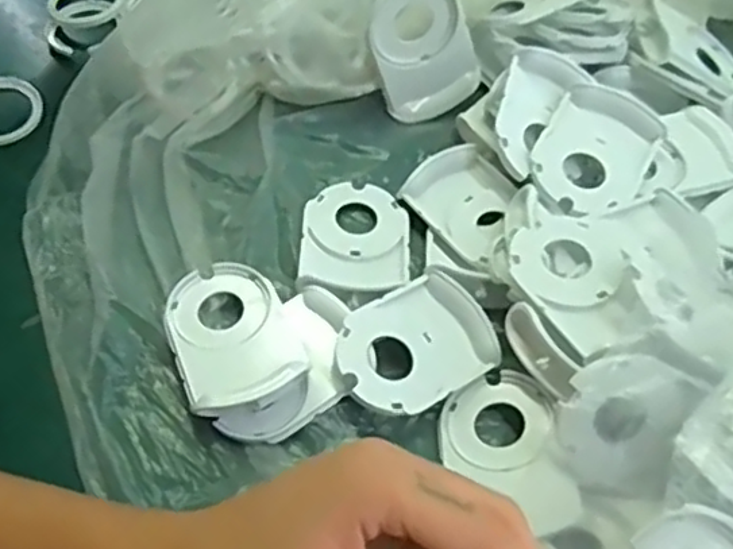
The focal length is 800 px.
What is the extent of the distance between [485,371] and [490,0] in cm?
23.5

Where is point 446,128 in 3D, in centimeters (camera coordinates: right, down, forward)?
(4.8, -8.9, 49.5)

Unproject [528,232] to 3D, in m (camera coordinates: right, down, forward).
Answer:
(0.080, -0.021, 0.405)

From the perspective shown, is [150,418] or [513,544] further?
[150,418]

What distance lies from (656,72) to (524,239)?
175 mm

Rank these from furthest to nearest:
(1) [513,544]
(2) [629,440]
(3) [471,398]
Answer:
(3) [471,398]
(2) [629,440]
(1) [513,544]

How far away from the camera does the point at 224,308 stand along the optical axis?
404 mm

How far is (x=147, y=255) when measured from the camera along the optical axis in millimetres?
417

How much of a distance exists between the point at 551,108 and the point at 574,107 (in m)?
0.015

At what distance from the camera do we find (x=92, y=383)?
14.88 inches

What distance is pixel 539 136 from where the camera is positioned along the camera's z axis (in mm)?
447

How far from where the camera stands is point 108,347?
15.08 inches

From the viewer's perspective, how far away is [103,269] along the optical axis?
401 mm

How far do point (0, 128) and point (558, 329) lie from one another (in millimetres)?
335

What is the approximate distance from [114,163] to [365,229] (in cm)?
14.3

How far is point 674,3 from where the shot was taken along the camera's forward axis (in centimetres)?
55.6

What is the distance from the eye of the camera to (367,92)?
1.607ft

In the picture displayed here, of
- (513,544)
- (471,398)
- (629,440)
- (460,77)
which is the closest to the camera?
(513,544)

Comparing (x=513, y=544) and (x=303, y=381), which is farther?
(x=303, y=381)

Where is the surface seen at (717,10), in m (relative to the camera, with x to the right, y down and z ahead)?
(0.230, -0.174, 0.553)

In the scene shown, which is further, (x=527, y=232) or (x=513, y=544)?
(x=527, y=232)

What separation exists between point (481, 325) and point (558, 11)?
21.7 cm

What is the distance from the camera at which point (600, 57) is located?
1.637 feet
